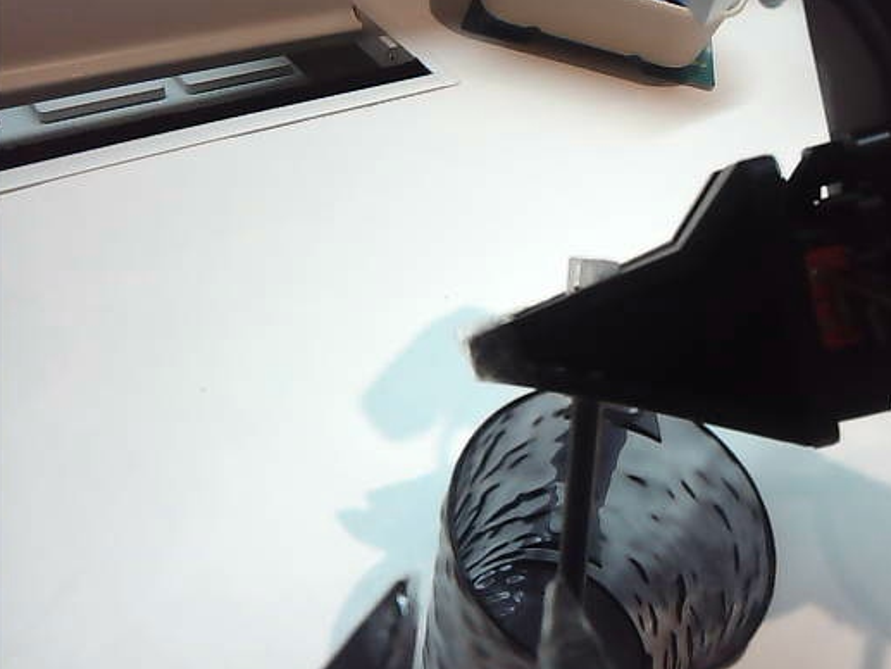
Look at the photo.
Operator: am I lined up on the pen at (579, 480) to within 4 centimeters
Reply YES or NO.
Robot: NO
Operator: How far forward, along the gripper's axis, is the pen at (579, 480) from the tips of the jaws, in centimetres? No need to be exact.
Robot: About 8 centimeters
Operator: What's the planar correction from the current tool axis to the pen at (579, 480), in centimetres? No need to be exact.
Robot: Right: 1 centimeter; down: 5 centimeters
